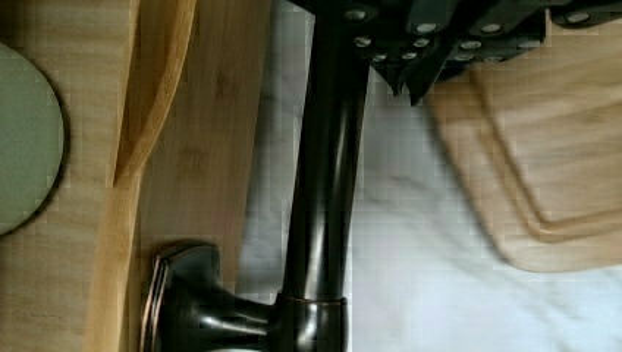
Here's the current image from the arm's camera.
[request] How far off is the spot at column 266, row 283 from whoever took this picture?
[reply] 26.3 cm
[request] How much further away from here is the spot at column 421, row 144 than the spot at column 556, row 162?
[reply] 3.4 cm
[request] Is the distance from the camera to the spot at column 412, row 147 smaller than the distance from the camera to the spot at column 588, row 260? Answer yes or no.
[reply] no
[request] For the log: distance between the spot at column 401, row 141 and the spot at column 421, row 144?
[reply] 1.1 cm
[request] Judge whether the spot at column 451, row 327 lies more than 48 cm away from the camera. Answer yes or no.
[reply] no
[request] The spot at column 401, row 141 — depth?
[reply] 24.9 cm
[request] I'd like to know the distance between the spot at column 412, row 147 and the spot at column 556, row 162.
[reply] 7.0 cm
